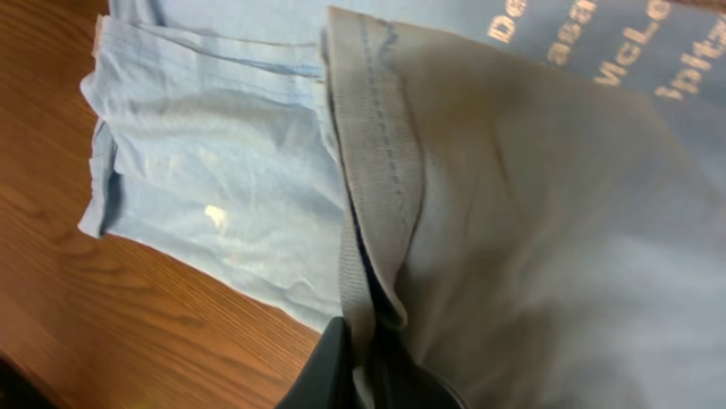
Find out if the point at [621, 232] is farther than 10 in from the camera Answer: No.
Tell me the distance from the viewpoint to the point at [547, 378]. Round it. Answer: 16 cm.
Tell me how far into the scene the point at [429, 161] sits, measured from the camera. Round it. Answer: 15 cm.
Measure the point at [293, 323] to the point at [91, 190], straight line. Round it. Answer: 19 cm.
